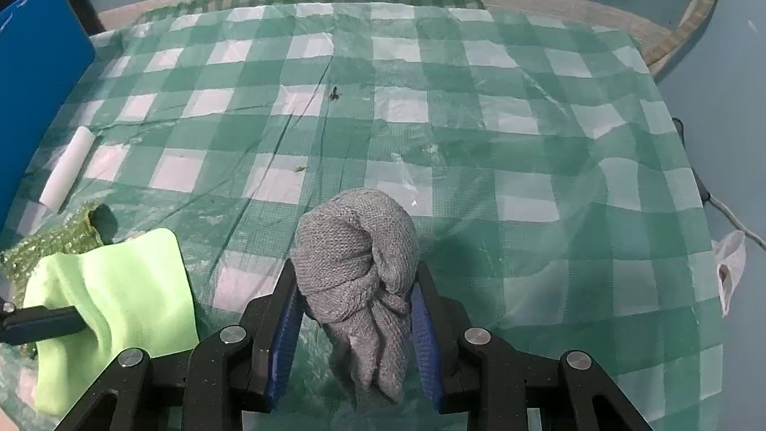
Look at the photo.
The estimated width of the grey knitted sock at [356, 244] is 1.2 in.
Taking depth into account, the grey knitted sock at [356, 244] and the green checked blanket at [525, 140] are 5.5 in apart.
